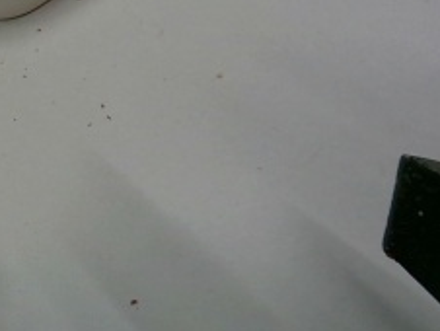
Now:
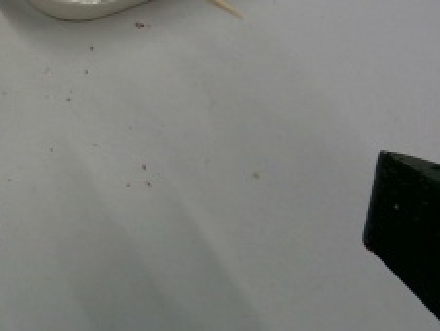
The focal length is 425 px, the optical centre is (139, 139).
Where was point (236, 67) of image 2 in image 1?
out of view
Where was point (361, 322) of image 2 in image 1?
[378, 176]
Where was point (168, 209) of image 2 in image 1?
[133, 133]
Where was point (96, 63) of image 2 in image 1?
[45, 40]
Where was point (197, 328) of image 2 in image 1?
[184, 230]
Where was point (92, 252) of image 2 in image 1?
[64, 191]
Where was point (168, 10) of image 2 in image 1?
out of view
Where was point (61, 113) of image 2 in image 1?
[20, 89]
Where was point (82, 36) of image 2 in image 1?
[30, 24]
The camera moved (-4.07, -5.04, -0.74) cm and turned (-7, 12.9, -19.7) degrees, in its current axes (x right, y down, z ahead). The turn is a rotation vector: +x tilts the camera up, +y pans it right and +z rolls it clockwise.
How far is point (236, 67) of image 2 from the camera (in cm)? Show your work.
Match in image 1: out of view, so can't triangulate
Depth by eye ≈ 18.5 cm
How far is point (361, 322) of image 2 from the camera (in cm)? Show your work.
Match in image 1: (378, 176)
Lens distortion: small
Without the rotation = (378, 176) rotated by (7, -12.9, 19.7) degrees = (249, 179)
Shift in y = 179 − 322 = -143 px
Pixels from centre = 179 − 139 = 40 px
Depth = (focal length × move down − pixels from centre × move ahead) / shift = (425 × (-5.04) − 40 × (-0.74)) / (-143) = (-2142 − (-29.6)) / (-143) = -2112.4 / (-143) = 14.8 cm
